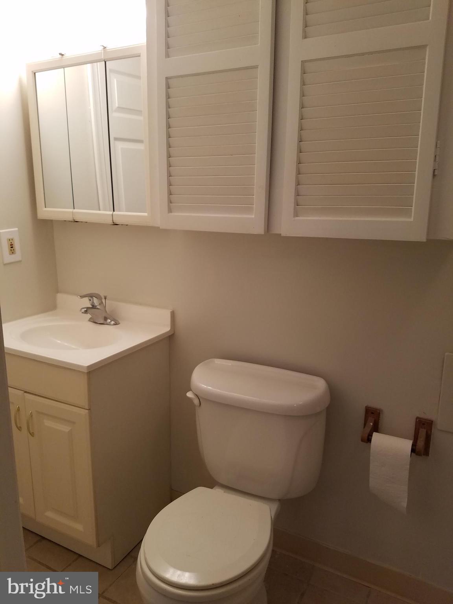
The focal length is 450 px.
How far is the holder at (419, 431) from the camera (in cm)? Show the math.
Edges: (363, 425), (431, 440)
Actual size ≈ 22.0 cm
Size in the image = √((431 - 363)² + (440 - 425)²) = 70 px
Depth = focal length · actual size / size in the image = 450 · 22.0 / 70 = 141.4 cm
